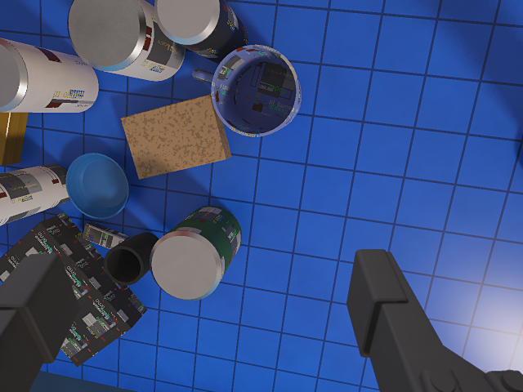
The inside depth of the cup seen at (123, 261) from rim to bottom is 5.5 cm.
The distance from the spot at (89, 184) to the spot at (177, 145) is 14.0 cm.
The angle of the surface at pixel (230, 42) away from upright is 0°.
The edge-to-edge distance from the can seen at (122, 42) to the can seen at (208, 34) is 1.9 cm.
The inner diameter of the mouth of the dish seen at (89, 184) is 7.8 cm.
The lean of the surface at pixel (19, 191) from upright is 0°.
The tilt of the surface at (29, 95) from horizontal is 90°.
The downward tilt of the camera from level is 75°.
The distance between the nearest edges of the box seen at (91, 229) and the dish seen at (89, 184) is 1.8 cm.
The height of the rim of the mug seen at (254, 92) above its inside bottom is 8.9 cm.
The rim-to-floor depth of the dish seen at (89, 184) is 1.8 cm.
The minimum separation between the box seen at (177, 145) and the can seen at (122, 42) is 3.1 cm.
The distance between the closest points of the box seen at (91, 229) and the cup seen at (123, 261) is 0.5 cm.
